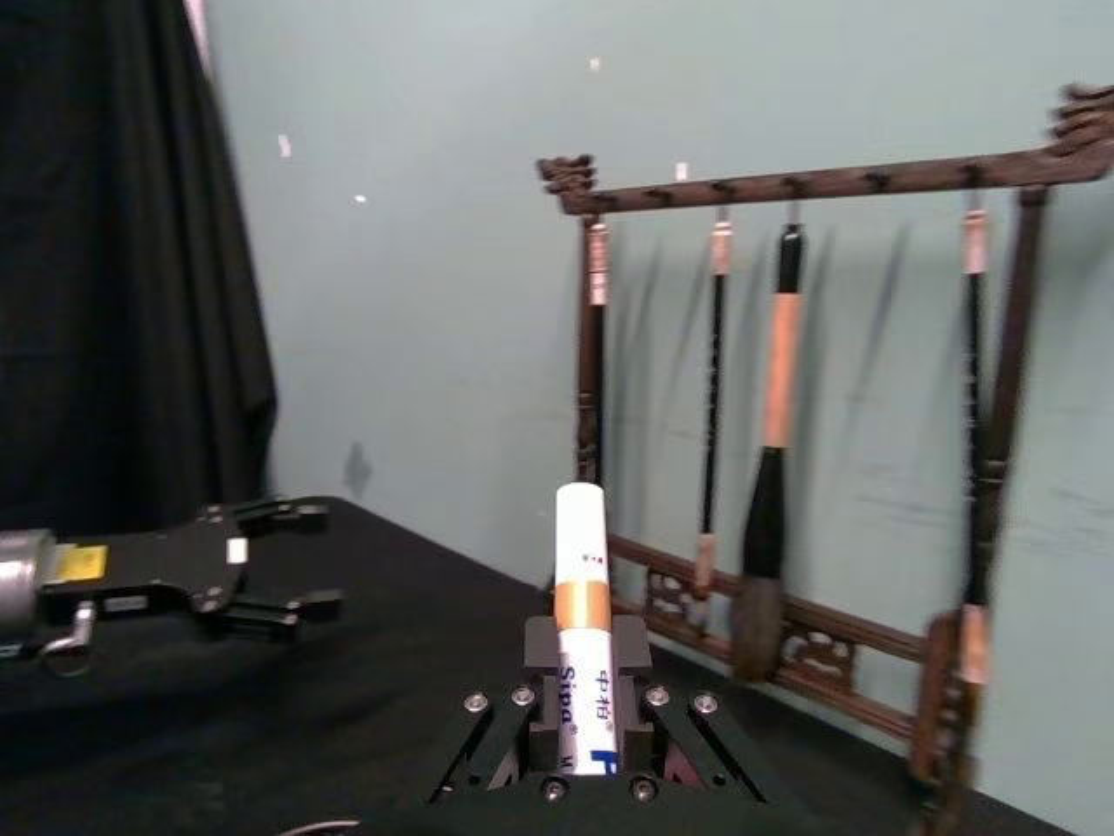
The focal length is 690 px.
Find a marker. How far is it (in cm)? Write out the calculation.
Pixel: (582, 587)
Edges: (558, 629), (610, 628)
Apparent span = sqrt((610 - 558)^2 + (629 - 628)^2) = 52 px
Real span: about 1.2 cm
Depth = focal length * real span / apparent span = 690 * 1.2 / 52 = 15.9 cm
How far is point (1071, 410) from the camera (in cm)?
32.7
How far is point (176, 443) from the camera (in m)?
0.931
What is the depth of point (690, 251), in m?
0.465
